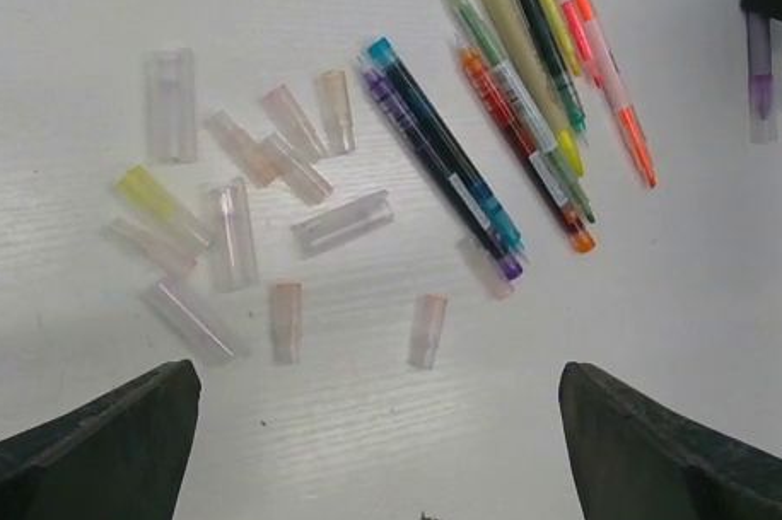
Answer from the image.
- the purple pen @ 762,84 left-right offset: 219 millimetres right
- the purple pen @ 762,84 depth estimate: 392 millimetres
